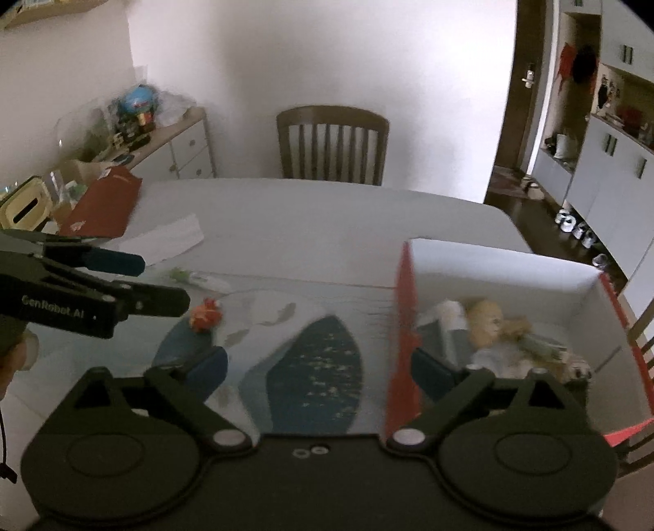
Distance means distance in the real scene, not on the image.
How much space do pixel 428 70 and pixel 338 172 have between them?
598 mm

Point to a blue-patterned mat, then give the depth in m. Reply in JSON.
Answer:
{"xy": [315, 368], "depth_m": 0.319}

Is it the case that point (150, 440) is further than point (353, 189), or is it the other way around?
point (353, 189)

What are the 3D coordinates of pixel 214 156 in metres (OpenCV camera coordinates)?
(-0.505, -0.576, 1.295)

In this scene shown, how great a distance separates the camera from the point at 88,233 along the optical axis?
48.0 cm

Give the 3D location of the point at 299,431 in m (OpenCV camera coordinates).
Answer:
(-0.021, 0.148, 0.266)

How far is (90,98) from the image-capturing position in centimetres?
77.0

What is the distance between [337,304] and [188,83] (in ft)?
4.135

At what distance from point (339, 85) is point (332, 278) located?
0.982 m

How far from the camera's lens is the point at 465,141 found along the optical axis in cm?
110.7

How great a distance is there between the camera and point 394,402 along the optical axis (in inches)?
9.90

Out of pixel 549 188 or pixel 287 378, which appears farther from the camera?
pixel 549 188

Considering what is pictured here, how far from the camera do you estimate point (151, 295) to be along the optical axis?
0.151 metres

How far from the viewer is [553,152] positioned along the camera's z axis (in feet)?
6.697

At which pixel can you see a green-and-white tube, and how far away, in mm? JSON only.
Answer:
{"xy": [196, 278], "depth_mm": 399}

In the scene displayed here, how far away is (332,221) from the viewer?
0.518 metres

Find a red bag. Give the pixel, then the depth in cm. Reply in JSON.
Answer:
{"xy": [106, 204], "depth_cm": 53.3}

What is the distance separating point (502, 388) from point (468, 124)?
51.88 inches

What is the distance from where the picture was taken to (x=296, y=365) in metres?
0.322
